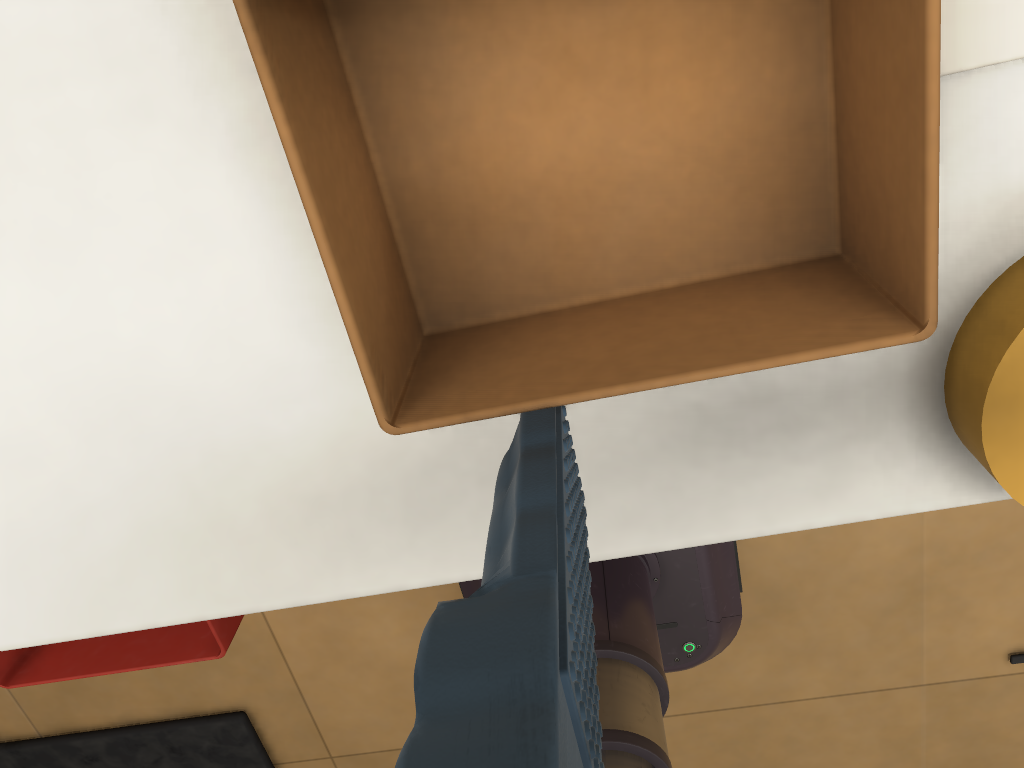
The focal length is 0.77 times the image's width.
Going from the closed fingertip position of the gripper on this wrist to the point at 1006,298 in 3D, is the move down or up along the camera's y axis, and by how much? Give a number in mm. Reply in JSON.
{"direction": "up", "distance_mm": 42}

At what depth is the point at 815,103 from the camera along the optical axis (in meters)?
0.208

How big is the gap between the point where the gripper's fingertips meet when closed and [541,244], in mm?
64

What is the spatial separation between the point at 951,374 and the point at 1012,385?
23 millimetres

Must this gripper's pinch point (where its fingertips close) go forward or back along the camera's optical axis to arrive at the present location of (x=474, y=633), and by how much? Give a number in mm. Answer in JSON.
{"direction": "back", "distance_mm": 80}

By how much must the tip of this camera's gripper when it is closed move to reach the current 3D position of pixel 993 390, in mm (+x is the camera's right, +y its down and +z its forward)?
(117, -16, 17)

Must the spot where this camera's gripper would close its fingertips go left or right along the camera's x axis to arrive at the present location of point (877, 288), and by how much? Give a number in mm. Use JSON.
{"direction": "right", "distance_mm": 76}

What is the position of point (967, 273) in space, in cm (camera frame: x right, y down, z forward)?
(13.2, -3.2, 23.0)

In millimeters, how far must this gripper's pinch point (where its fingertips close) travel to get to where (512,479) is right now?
33

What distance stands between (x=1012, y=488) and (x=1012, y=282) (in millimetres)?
61

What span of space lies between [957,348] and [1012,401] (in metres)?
0.024

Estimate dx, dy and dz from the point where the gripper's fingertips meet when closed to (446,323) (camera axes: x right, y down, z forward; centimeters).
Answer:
(-3.6, -3.6, 3.8)

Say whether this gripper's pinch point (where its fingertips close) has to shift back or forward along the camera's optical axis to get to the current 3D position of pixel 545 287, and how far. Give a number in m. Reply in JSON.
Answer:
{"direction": "forward", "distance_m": 0.032}

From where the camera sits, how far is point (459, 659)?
118 millimetres

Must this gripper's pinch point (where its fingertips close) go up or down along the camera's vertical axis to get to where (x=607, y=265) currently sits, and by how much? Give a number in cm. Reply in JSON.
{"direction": "up", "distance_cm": 5.2}

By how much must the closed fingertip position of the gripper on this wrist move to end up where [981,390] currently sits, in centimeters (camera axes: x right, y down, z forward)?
(11.6, -1.6, 2.1)

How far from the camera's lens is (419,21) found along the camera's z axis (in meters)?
0.203

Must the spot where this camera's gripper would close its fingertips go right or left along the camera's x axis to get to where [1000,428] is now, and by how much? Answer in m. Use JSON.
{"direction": "right", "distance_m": 0.122}

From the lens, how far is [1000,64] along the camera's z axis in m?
0.205

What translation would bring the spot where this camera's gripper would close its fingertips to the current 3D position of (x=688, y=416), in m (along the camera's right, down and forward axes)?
(0.040, -0.007, 0.053)
